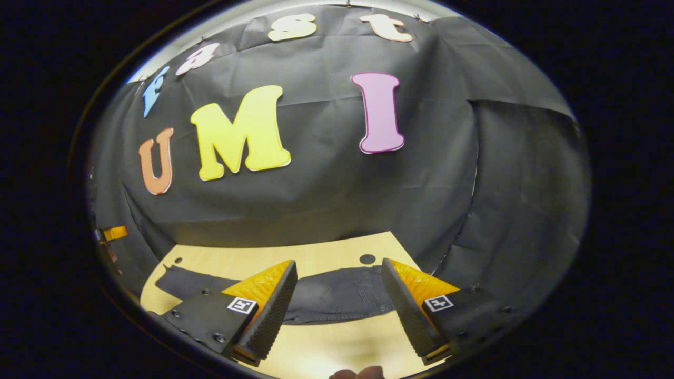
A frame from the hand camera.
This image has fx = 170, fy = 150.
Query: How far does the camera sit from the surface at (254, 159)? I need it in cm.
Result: 47.8 cm
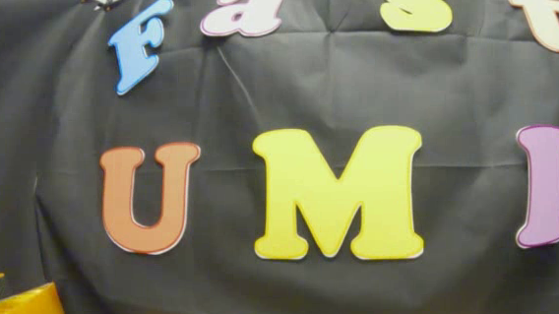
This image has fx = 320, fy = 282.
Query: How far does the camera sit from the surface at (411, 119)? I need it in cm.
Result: 45.8 cm
